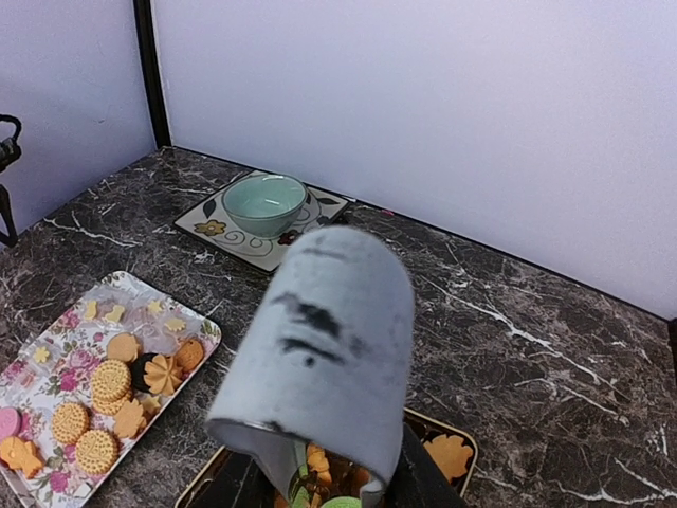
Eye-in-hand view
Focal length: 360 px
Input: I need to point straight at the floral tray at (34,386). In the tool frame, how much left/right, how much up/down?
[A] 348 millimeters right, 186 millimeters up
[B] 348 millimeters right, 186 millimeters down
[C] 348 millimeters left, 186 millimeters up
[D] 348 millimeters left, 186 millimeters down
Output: D
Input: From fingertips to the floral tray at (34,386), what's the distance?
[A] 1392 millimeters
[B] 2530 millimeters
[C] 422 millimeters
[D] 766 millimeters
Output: C
